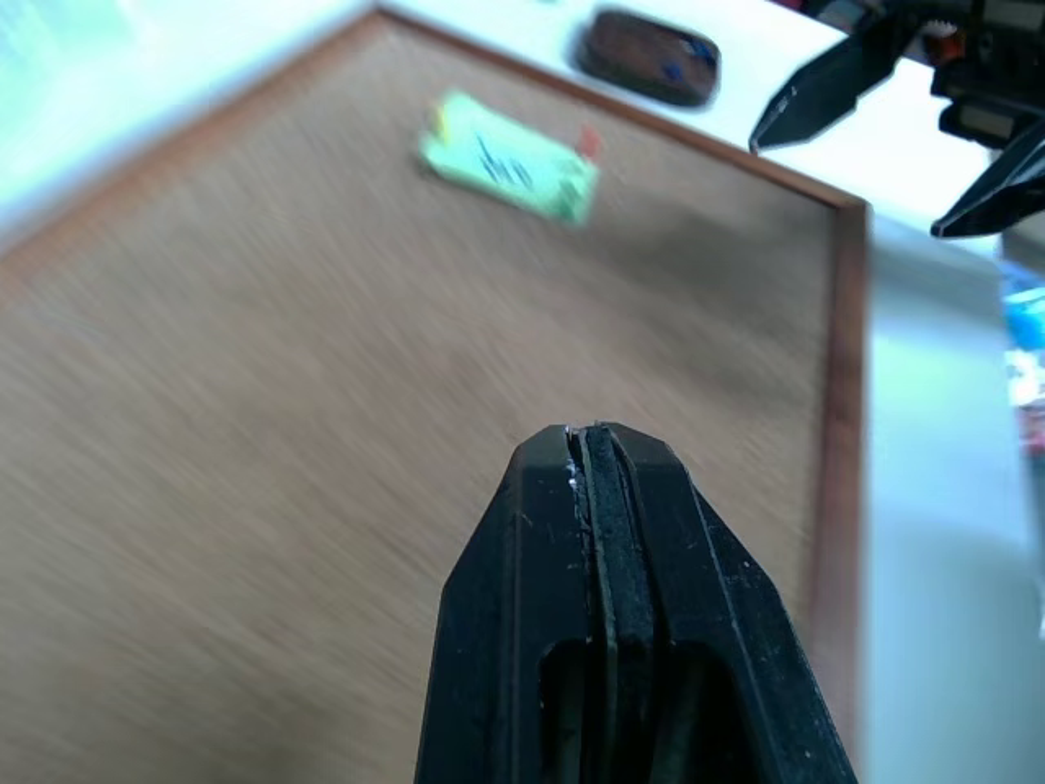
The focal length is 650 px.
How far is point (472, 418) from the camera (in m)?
0.21
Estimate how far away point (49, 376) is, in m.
0.19
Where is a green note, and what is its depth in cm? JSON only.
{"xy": [474, 146], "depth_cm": 30.4}
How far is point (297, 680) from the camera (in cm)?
15.4
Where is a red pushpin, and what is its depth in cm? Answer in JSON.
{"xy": [590, 142], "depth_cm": 33.6}
